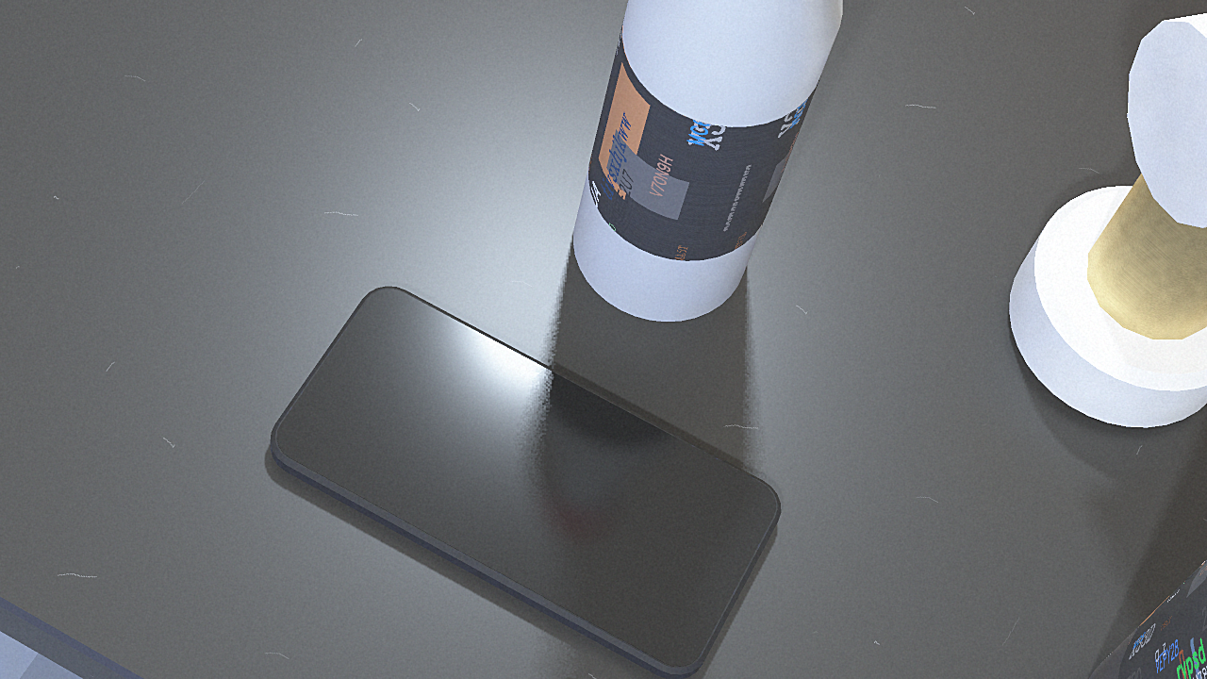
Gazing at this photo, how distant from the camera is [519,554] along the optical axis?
630 millimetres

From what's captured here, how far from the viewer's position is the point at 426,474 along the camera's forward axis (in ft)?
2.096

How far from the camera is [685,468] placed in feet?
2.140

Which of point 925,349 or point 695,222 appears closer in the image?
point 695,222

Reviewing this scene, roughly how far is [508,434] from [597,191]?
8.2 centimetres

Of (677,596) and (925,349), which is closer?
(677,596)

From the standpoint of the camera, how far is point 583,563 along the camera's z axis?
632 millimetres

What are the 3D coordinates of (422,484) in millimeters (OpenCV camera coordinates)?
(-56, 45, 637)

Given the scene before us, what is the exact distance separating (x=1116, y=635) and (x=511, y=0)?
0.305 meters

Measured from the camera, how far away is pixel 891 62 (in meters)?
0.752

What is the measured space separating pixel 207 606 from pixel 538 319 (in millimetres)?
145

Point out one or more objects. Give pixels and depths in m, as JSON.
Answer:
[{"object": "phone", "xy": [528, 480], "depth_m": 0.643}]

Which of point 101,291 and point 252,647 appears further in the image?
point 101,291

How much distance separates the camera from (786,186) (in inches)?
28.33

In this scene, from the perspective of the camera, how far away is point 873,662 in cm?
63.8

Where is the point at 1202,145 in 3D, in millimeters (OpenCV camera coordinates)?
(168, -54, 577)

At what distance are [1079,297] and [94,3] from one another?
0.351 meters

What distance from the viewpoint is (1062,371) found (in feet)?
2.225
